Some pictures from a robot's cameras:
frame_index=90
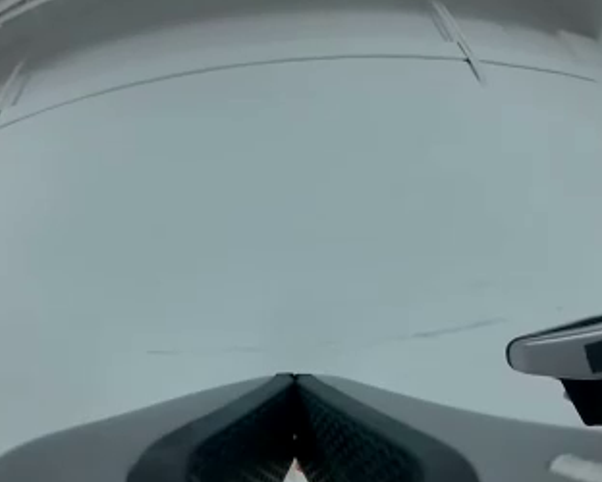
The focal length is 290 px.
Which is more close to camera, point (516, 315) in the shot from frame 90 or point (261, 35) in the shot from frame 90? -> point (516, 315) in the shot from frame 90
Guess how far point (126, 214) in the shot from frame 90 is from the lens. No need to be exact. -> 84 cm
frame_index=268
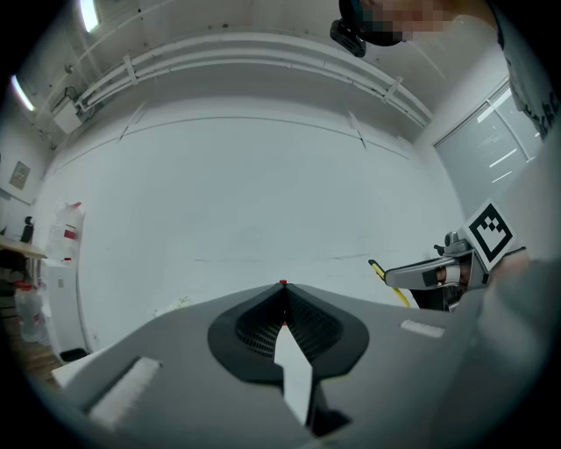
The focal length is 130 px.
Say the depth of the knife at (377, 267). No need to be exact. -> 18 cm
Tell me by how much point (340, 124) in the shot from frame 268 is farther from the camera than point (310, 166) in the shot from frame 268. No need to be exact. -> 26 cm
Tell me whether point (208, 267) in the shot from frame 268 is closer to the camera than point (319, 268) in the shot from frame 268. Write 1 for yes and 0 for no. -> 1
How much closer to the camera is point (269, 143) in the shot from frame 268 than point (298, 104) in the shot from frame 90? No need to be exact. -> 14 cm
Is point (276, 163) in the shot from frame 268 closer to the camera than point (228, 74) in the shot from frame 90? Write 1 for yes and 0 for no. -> 1
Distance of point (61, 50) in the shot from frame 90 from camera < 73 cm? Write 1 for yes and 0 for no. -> 0
